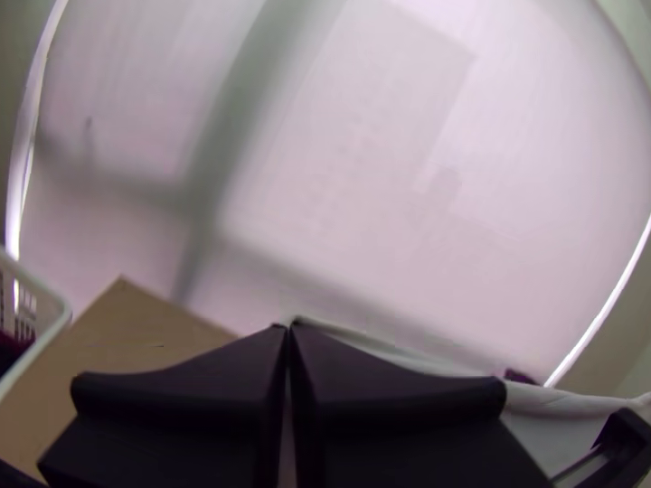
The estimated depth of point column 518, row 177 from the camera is 0.61 meters.
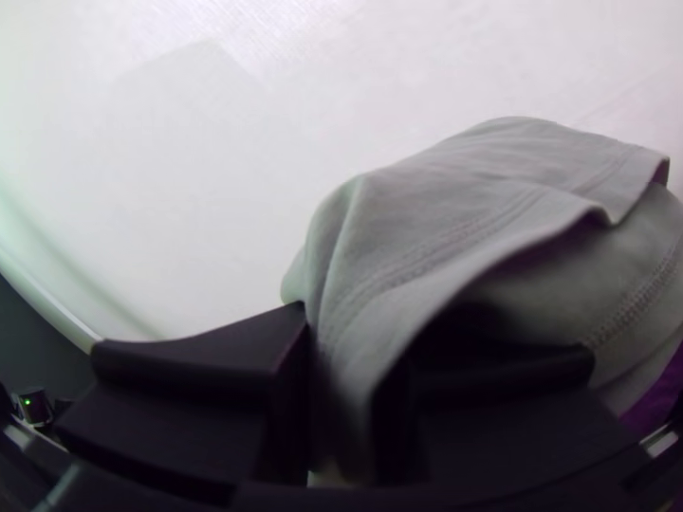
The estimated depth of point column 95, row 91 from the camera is 0.30 meters.
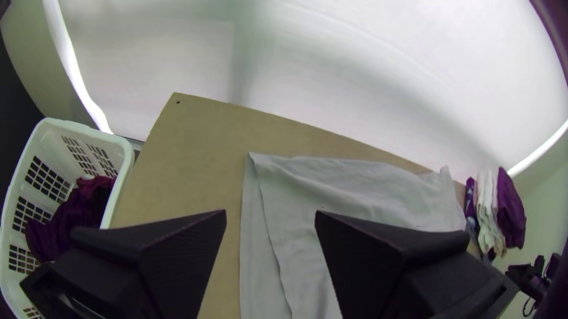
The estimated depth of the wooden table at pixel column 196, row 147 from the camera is 0.34 meters.
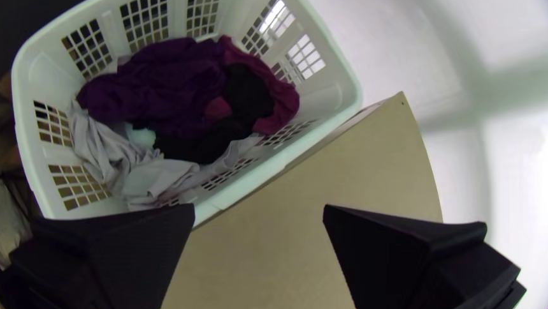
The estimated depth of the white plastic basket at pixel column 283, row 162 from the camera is 0.30 meters.
